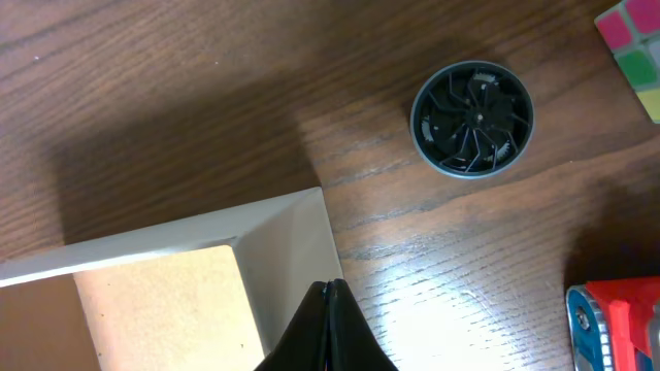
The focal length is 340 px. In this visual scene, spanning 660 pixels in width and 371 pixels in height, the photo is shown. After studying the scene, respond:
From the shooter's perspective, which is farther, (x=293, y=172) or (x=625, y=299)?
(x=293, y=172)

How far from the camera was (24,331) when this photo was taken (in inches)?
7.56

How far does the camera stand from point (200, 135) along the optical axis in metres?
0.198

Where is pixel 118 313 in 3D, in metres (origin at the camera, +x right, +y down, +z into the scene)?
(-0.140, 0.087, 0.222)

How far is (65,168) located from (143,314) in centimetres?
11.0

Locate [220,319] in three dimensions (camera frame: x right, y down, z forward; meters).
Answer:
(-0.066, 0.085, 0.207)

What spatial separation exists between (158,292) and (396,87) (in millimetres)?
192

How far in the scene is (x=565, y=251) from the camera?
16.6 centimetres

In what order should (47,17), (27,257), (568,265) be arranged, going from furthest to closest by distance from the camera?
(27,257)
(47,17)
(568,265)

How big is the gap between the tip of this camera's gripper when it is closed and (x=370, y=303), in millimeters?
103

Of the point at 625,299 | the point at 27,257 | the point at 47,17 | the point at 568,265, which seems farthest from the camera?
the point at 27,257

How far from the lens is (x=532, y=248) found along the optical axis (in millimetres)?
169

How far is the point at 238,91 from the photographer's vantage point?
19.0 centimetres

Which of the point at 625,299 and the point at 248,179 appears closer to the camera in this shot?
the point at 625,299

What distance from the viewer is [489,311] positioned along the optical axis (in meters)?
0.176

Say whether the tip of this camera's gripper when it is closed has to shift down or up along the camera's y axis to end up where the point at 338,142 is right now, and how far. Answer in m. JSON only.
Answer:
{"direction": "up", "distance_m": 0.057}

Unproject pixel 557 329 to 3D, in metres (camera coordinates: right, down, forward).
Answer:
(0.119, 0.075, 0.171)

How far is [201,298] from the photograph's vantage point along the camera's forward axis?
0.208 metres

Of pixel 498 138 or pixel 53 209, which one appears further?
pixel 53 209

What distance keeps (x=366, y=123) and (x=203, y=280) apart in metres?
0.137

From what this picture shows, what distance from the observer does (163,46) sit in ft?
0.644

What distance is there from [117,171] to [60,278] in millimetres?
82

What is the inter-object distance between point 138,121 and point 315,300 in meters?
0.180

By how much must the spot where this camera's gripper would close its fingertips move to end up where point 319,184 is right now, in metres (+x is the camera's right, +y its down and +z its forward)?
(-0.004, -0.034, 0.092)

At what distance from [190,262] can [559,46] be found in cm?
23.1

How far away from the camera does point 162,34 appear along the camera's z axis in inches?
7.71

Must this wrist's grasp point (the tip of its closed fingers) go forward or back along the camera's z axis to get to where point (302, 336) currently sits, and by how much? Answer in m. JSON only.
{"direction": "back", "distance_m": 0.029}
